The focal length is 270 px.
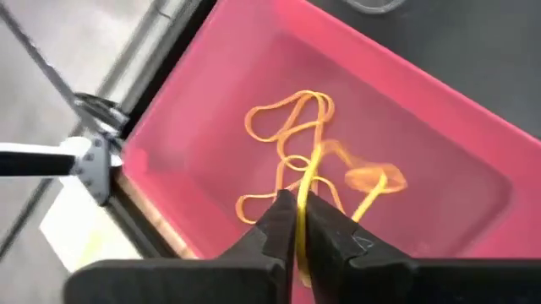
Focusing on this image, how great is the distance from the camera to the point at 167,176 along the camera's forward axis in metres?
0.26

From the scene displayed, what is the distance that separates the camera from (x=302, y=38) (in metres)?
0.24

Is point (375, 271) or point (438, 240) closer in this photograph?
point (375, 271)

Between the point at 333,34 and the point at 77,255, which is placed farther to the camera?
the point at 77,255

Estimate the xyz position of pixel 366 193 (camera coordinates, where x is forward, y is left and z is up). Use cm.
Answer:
(22.3, -7.6, -3.2)

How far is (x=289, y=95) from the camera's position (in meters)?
0.25

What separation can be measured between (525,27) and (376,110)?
0.12 meters

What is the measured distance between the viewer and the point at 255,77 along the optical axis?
26.3cm

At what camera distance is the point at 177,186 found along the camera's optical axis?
25.8 cm

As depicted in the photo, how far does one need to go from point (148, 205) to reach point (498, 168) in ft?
1.05

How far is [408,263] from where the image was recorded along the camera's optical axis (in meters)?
0.04

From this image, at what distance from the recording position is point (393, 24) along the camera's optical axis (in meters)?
0.23

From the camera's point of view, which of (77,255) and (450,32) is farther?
(77,255)

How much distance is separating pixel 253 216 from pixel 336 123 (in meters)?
0.11

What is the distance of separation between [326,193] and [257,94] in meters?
0.11

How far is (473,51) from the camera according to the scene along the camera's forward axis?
0.21 metres

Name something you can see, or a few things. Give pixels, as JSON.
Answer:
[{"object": "orange-yellow rubber band", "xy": [314, 165]}]

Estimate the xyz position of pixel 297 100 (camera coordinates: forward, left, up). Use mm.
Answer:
(249, -22, 49)
